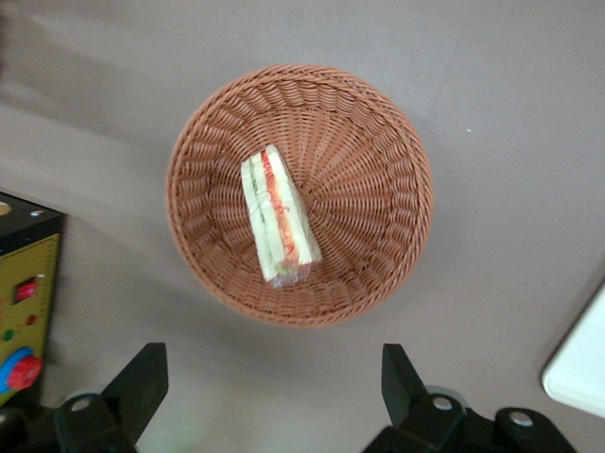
(1) If this photo were printed on thin paper and viewed through the back against a light, would the sandwich appear to the right or left of the red button seen at (31,319)?
Solution: left
(2) Would the round reddish-brown wicker basket seen at (378,142) take up less room on the table than the sandwich?
Solution: no
(3) Which way should the cream tray seen at (579,373) be pushed to move it toward the nearest side edge of the photo, right or left?
Solution: right
(4) Answer false or true: the sandwich would be the shorter one if set beside the round reddish-brown wicker basket seen at (378,142).
Solution: true
(5) If the image were rotated by two quarter turns, would the red button seen at (31,319) sit on the left or right?
Solution: right
